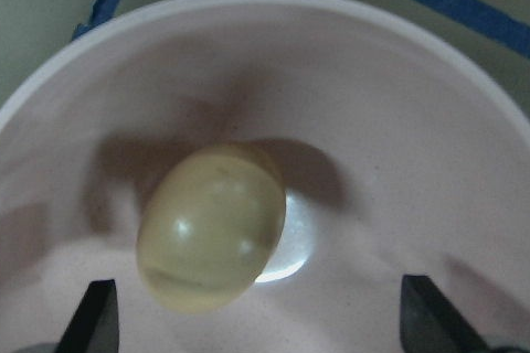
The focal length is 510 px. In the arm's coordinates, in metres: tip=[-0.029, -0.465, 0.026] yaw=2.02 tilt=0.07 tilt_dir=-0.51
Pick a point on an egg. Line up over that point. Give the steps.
Egg: pixel (211, 224)
Where the gripper would land: (254, 266)
Error right in the picture ≈ -0.013 m
Error up in the picture ≈ 0.026 m
Picture right, in the arm's axes = (cos(yaw), sin(yaw)) = (cos(2.02), sin(2.02)) = (-0.434, 0.901)
Picture up, in the arm's axes = (-sin(yaw), cos(yaw)) = (-0.901, -0.434)
Move = error right * picture right + error up * picture up = -0.013 * (-0.434, 0.901) + 0.026 * (-0.901, -0.434) = (-0.018, -0.023) m
Target = tip + move = (-0.029, -0.465) + (-0.018, -0.023) = (-0.047, -0.488) m
Length of the move = sqrt((-0.018)^2 + (-0.023)^2) = 0.029 m
Lined up already (within 0.02 m)? 0.029 >= 0.02, so no
